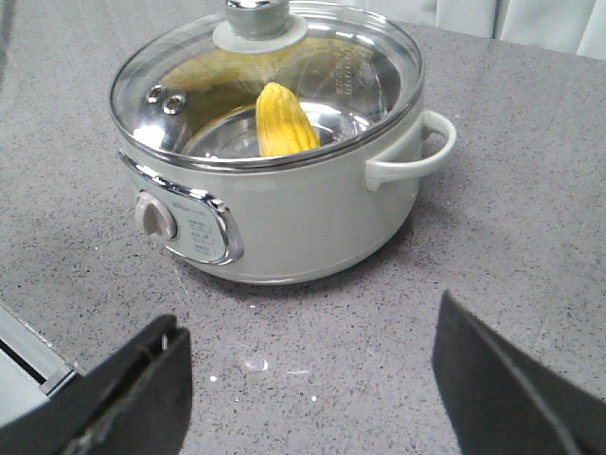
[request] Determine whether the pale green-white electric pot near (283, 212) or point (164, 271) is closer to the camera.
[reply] pale green-white electric pot near (283, 212)
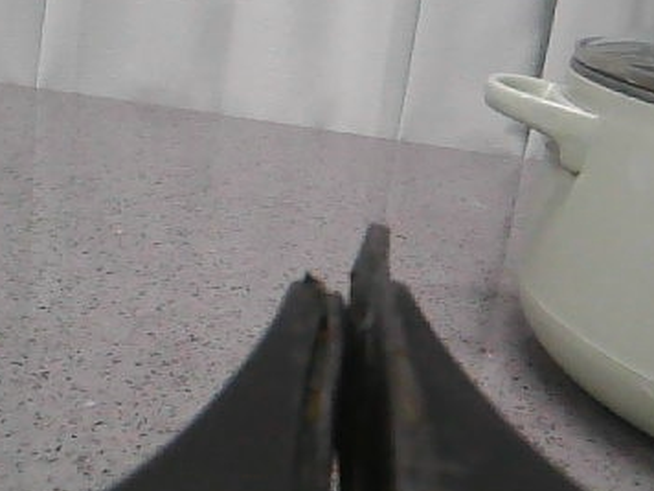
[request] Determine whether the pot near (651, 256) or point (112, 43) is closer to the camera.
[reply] pot near (651, 256)
